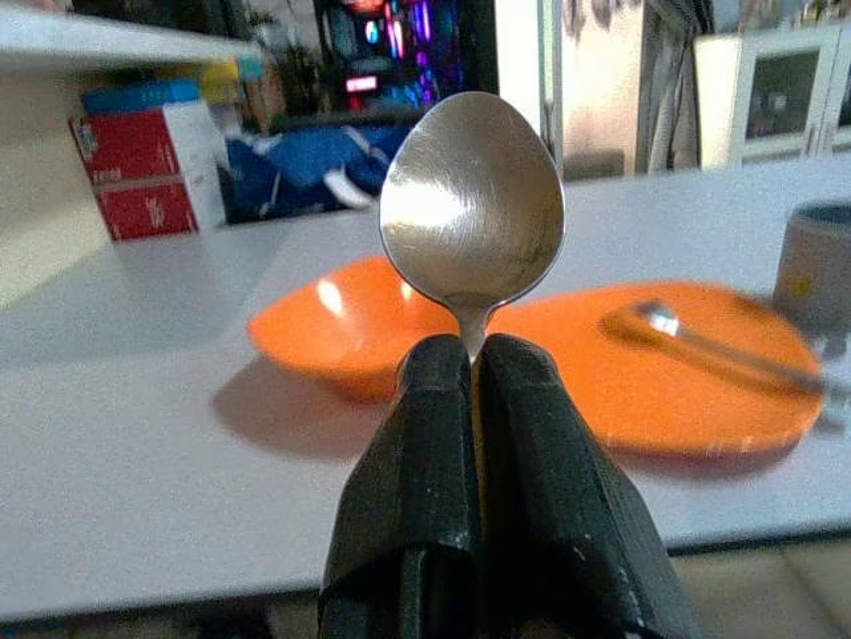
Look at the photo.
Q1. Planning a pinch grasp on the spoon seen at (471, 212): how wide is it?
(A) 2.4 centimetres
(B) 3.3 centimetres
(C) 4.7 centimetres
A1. C

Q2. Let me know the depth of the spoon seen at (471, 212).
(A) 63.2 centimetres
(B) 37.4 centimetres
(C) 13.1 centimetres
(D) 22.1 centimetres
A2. C

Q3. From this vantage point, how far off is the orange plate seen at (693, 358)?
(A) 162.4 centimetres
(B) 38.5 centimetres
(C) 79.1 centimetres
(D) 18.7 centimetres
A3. B

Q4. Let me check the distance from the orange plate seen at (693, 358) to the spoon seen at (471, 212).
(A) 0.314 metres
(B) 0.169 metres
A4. A

